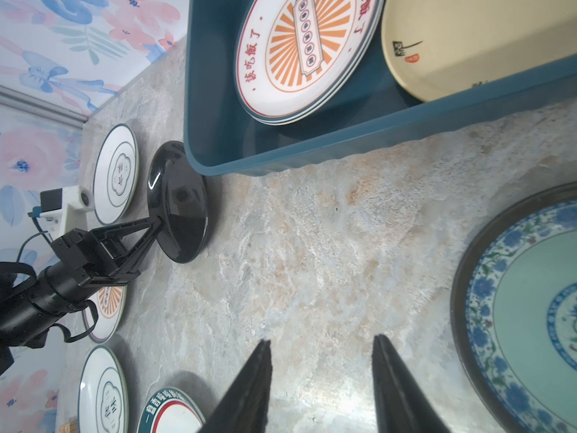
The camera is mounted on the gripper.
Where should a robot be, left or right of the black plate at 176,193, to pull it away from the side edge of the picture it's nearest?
right
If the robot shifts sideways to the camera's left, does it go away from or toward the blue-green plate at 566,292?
away from
